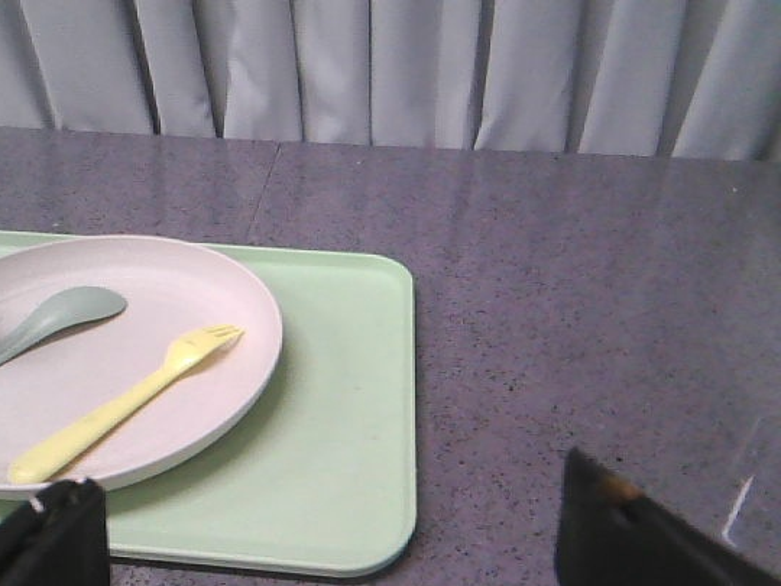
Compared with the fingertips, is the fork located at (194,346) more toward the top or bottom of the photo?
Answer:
Top
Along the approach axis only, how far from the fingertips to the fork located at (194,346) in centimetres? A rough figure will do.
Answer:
29 cm
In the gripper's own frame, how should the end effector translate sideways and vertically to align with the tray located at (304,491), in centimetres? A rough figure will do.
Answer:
Left by 1 cm; down by 13 cm
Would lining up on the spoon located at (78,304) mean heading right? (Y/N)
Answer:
N
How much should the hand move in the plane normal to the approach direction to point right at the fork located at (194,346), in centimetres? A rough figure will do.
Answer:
Left by 8 cm; down by 9 cm
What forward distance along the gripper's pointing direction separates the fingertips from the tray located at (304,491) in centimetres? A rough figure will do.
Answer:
20 cm
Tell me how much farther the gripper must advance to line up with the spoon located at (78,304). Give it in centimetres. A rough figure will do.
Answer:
33 cm
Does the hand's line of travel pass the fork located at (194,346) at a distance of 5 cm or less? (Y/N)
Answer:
N
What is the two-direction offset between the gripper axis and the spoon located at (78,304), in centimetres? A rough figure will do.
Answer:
Left by 15 cm; down by 7 cm
